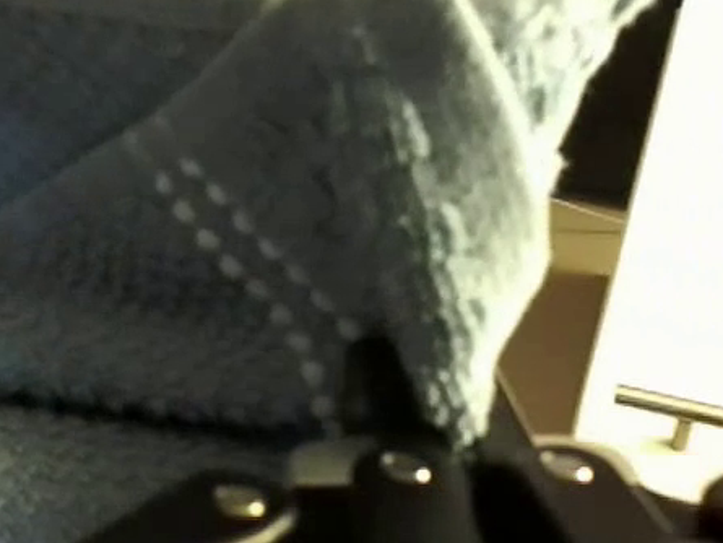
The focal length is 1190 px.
[INFO] the surface at (543, 491) distance from the surface at (718, 522): 0.7 inches.
[INFO] shallower of the surface at (714, 119) and the surface at (291, 425): The surface at (291, 425).
[INFO] the surface at (543, 491) z distance from camera: 5.1 inches.
